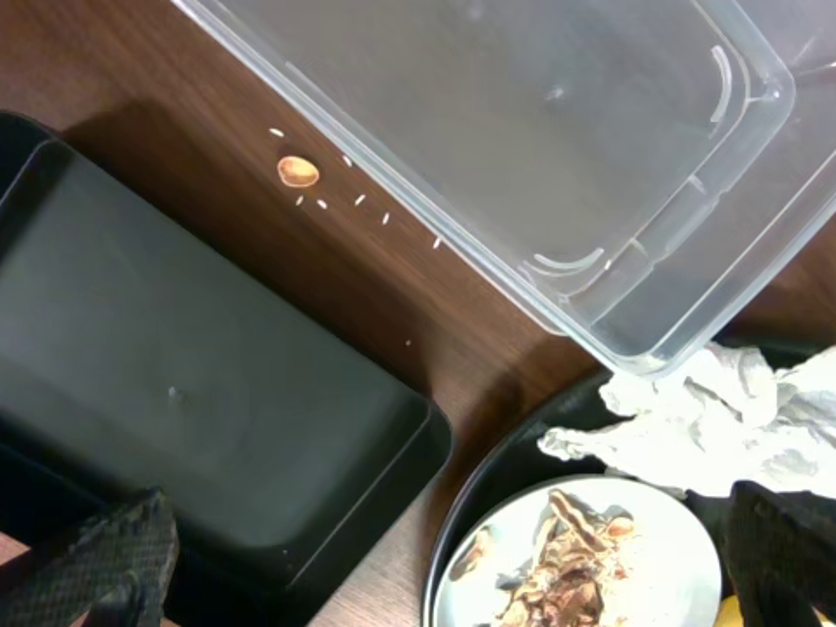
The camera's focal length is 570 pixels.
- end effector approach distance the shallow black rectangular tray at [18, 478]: 168mm
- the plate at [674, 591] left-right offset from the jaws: right 144mm
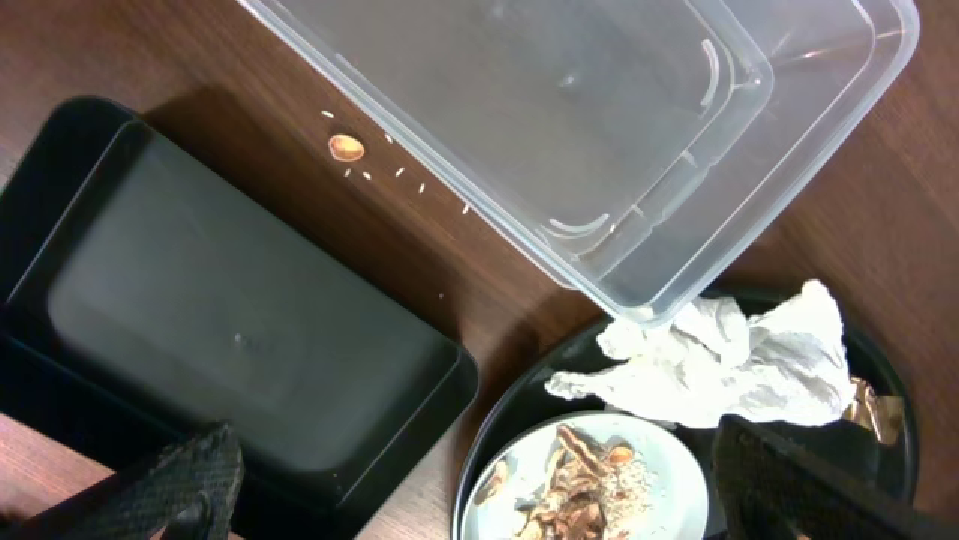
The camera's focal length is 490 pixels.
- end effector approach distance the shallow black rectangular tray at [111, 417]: 167mm
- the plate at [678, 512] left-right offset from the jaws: right 150mm
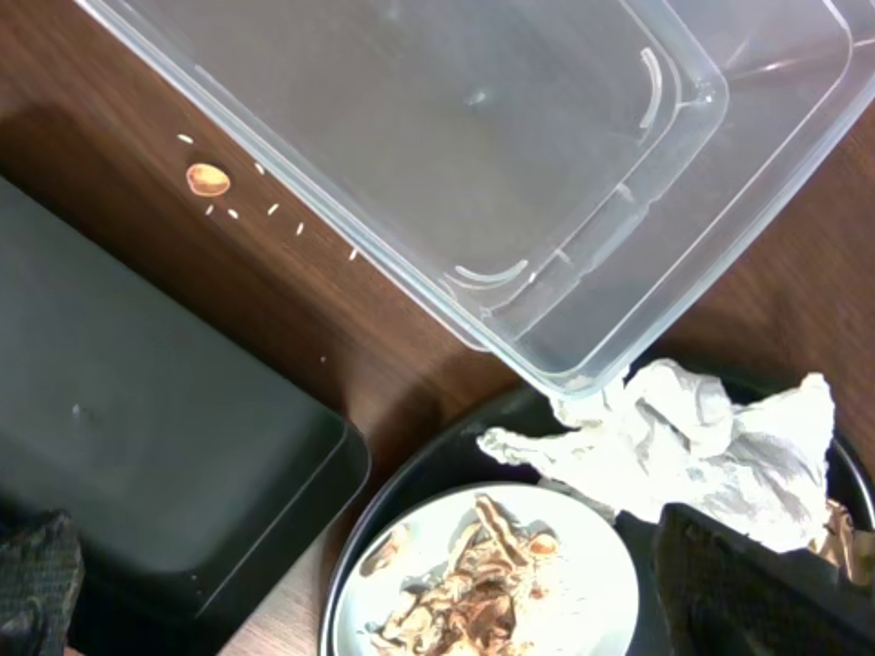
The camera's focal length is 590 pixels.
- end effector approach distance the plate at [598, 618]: 185mm
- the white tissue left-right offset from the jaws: right 157mm
